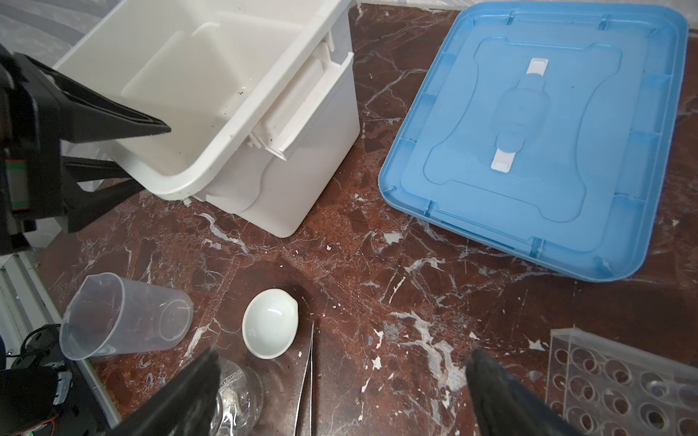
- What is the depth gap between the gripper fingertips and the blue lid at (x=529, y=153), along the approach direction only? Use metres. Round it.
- 0.21 m more.
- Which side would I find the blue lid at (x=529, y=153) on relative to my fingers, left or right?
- That's right.
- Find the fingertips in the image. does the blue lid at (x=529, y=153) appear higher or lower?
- The blue lid at (x=529, y=153) is higher in the image.
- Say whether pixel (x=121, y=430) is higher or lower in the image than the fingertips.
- Pixel (x=121, y=430) is lower in the image.
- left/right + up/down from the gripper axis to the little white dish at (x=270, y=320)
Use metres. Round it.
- Move 0.08 m left and 0.13 m down.
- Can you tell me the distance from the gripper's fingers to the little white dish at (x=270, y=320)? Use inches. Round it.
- 8 in away.
